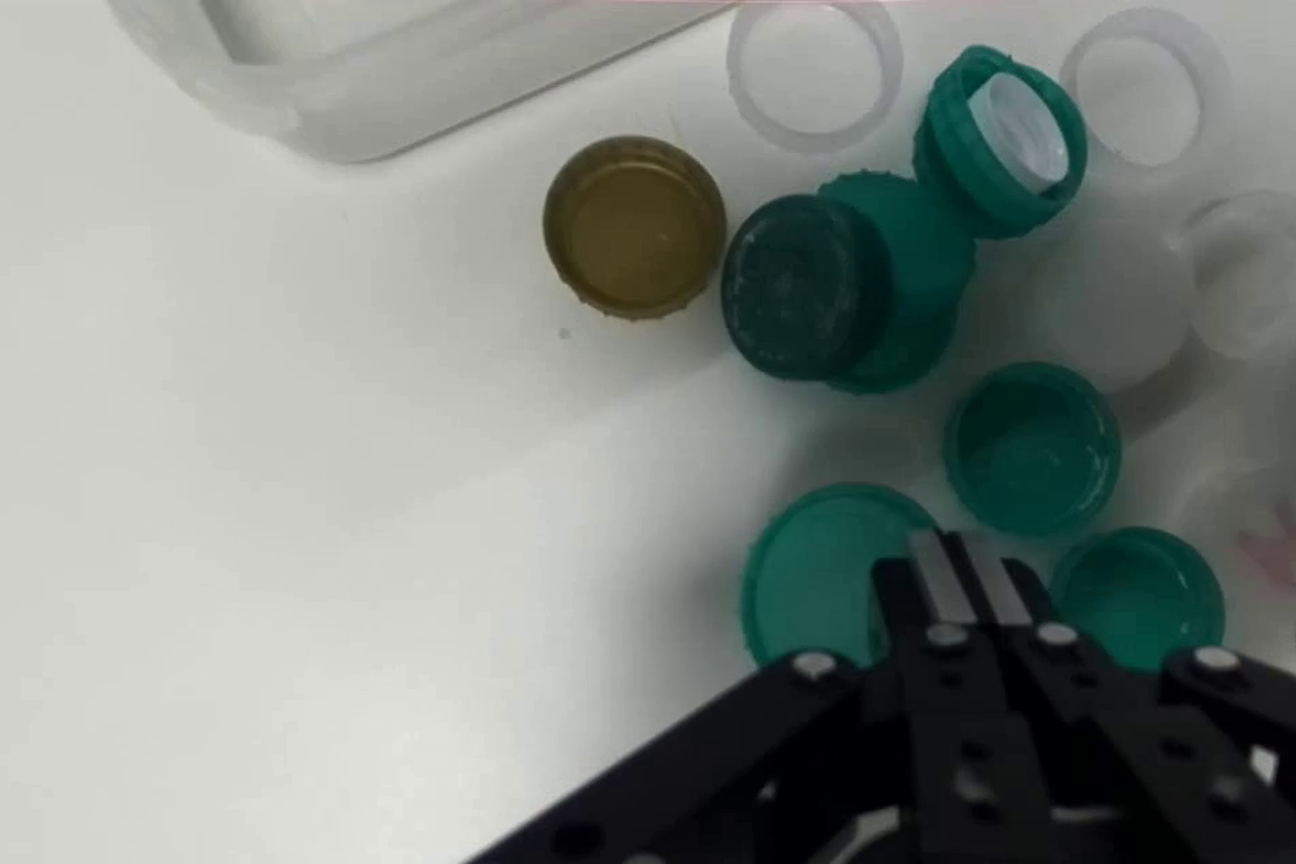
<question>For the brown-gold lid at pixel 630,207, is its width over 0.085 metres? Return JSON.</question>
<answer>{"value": false}</answer>
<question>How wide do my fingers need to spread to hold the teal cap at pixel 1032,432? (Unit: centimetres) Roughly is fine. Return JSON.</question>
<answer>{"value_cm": 4}</answer>
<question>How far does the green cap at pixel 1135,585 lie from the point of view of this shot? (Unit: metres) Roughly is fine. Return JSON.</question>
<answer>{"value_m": 0.22}</answer>
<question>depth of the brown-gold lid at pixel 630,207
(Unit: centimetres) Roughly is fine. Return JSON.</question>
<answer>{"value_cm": 21}</answer>
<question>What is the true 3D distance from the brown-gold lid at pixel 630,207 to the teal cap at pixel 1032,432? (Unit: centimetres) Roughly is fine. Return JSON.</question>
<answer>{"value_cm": 11}</answer>
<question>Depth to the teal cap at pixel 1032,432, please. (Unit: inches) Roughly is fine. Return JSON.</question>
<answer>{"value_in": 9}</answer>
